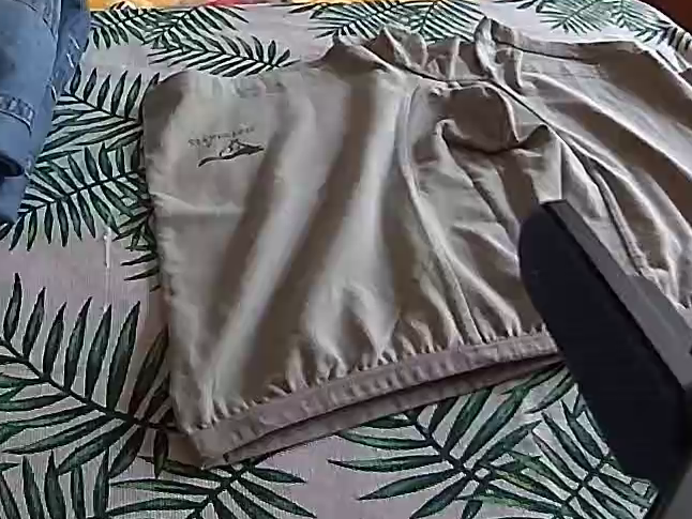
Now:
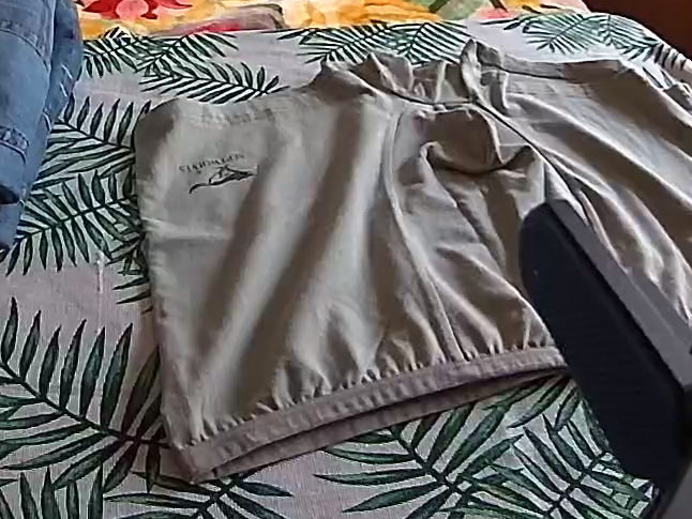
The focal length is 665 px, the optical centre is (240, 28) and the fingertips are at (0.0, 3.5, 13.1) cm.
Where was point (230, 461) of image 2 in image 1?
[242, 445]
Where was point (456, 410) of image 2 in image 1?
[474, 394]
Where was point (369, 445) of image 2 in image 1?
[384, 430]
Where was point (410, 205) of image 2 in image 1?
[425, 183]
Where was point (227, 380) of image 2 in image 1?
[239, 361]
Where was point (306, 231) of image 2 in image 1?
[320, 208]
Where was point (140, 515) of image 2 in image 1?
[148, 501]
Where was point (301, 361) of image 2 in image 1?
[315, 342]
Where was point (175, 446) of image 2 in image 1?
[184, 430]
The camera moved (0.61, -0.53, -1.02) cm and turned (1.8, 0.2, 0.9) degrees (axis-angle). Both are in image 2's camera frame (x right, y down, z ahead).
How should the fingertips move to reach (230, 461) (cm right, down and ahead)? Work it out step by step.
Same point in image 1: (242, 445)
Lens distortion: too large to triangulate
Estimated depth ≈ 21.9 cm
Right of the camera ≈ -0.4 cm
Down from the camera ≈ 16.9 cm
From the fingertips = (right, down, depth) - fingertips = (-0.4, 16.9, 21.9) - (0.0, 3.5, 13.1) = (-0.4, 13.4, 8.8) cm
If I closed now, would that point be between the fingertips? no
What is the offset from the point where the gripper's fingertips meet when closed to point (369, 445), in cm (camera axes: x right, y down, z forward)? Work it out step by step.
Same point in image 1: (384, 430)
Lens distortion: too large to triangulate
Estimated depth ≈ 22.6 cm
Right of the camera ≈ 5.2 cm
Down from the camera ≈ 16.8 cm
From the fingertips = (right, down, depth) - fingertips = (5.2, 16.8, 22.6) - (0.0, 3.5, 13.1) = (5.2, 13.3, 9.5) cm
If I closed now, would that point be between the fingertips? no
